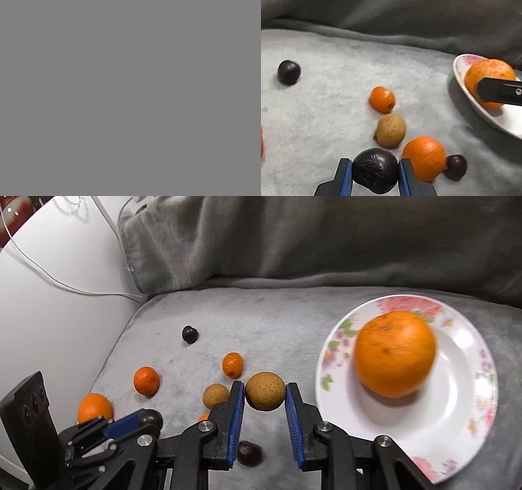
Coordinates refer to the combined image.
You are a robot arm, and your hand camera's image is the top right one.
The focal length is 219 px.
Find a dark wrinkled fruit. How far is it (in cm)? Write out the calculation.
Position in the image: (375, 170)
Opposite edges: (365, 188), (387, 150)
Size in the image = √((387 - 365)² + (188 - 150)²) = 44 px
Physical size ≈ 2.4 cm
Depth = focal length × physical size / size in the image = 219 × 2.4 / 44 = 11.9 cm
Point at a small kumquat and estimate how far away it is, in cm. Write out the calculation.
Position in the image: (381, 98)
Opposite edges: (370, 93), (394, 106)
Size in the image = √((394 - 370)² + (106 - 93)²) = 27 px
Physical size ≈ 2.7 cm
Depth = focal length × physical size / size in the image = 219 × 2.7 / 27 = 21.9 cm
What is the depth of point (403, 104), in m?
0.237
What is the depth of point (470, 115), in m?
0.260
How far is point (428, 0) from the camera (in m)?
0.296
